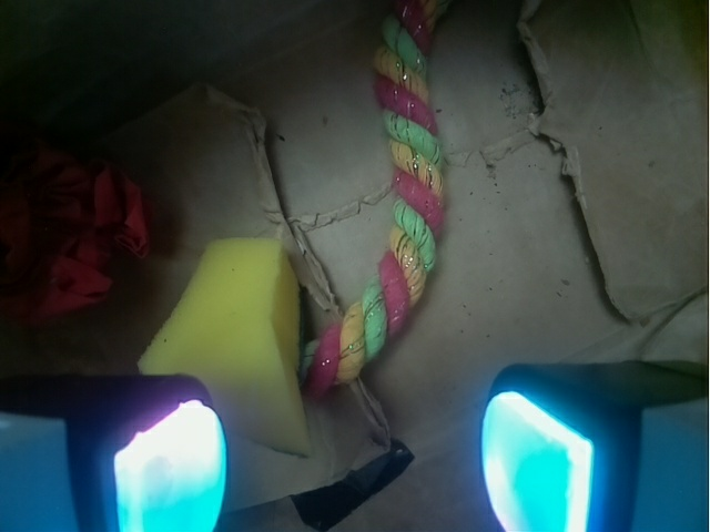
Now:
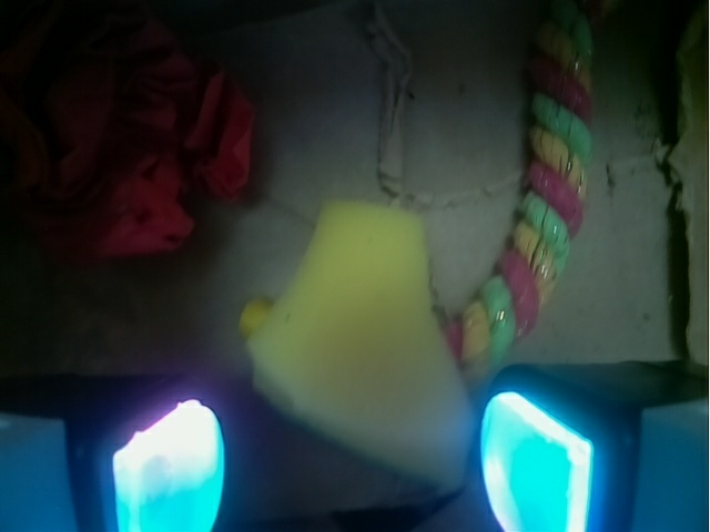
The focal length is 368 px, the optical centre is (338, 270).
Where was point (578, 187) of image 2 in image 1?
[429, 182]
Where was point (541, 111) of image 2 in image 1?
[386, 124]
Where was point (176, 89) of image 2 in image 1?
[75, 190]
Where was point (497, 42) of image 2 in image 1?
[347, 75]
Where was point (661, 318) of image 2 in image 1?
[580, 279]
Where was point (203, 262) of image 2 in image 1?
[144, 306]
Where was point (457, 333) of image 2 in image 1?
[336, 327]
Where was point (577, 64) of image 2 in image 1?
[405, 76]
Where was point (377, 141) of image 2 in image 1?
[259, 183]
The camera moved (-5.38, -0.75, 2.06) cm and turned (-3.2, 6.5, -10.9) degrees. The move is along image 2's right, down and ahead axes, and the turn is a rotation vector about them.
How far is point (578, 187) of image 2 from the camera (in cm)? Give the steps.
In image 1: (429, 182)
Lens distortion: too large to triangulate
Estimated depth: about 11.5 cm
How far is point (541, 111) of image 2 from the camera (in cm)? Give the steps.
In image 1: (386, 124)
Lens distortion: too large to triangulate
Estimated depth: about 11.8 cm
